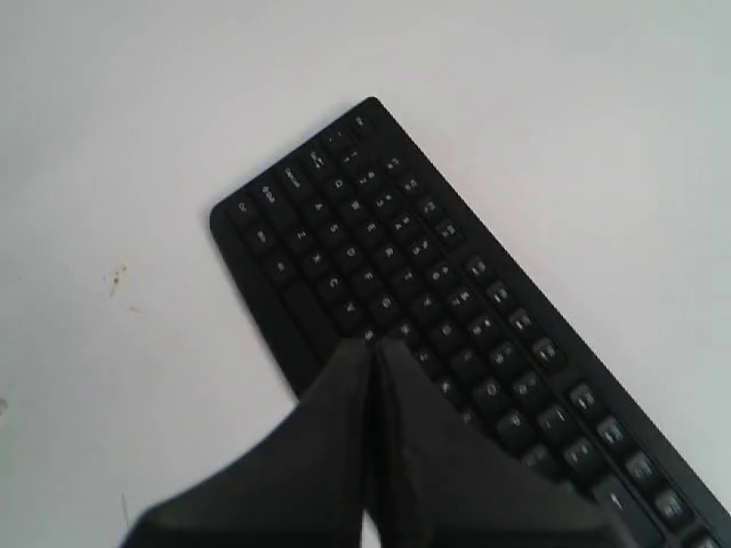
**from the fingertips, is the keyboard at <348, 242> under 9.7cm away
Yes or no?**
no

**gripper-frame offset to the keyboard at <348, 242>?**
left by 0.8cm, down by 4.0cm, forward by 21.8cm

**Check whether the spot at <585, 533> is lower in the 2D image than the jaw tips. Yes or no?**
yes

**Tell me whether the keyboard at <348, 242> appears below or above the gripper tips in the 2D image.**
above

